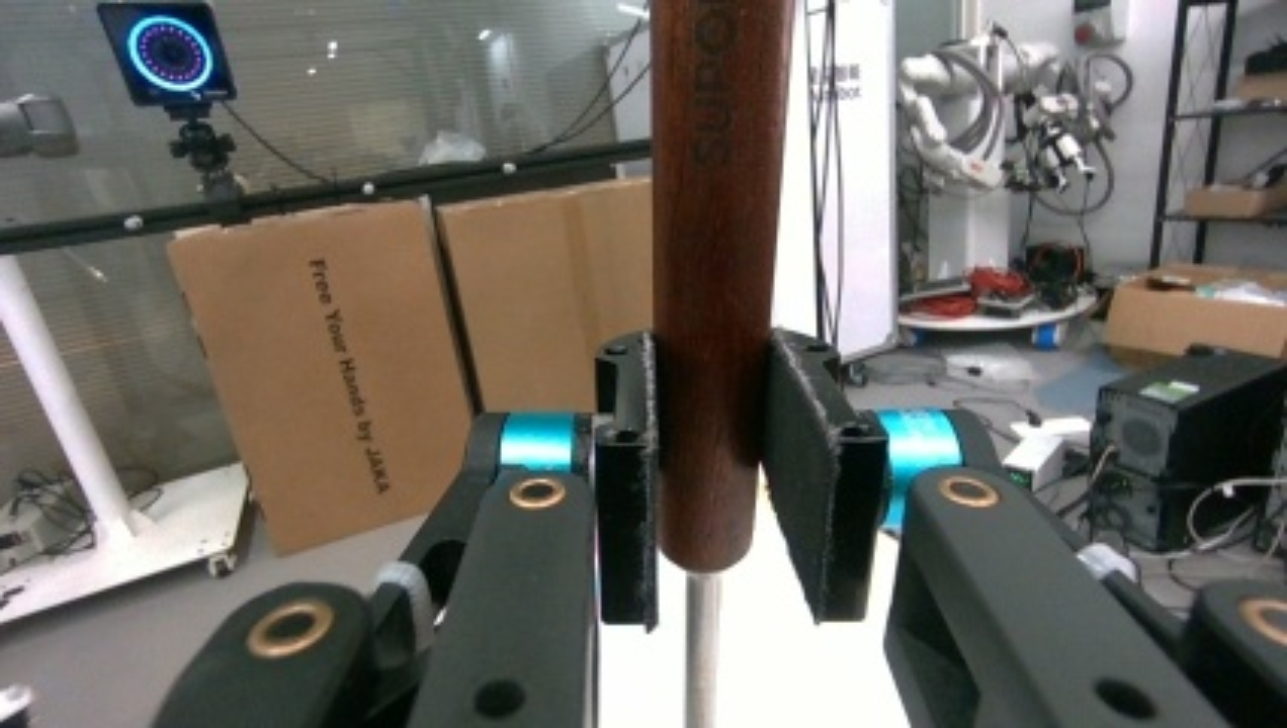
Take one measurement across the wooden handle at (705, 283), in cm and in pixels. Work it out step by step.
True size ≈ 1.9 cm
Opposite edges: (652, 280), (773, 288)
Size in the image = √((773 − 652)² + (288 − 280)²) = 121 px
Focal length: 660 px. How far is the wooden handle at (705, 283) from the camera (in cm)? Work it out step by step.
Distance from the camera = focal length × true size / size in the image = 660 × 1.9 / 121 = 10.4 cm
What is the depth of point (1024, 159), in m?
2.696
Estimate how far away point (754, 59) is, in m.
0.084
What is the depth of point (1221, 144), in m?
2.628
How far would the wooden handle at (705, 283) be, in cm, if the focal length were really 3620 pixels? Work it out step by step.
Distance from the camera = focal length × true size / size in the image = 3620 × 1.9 / 121 = 56.8 cm
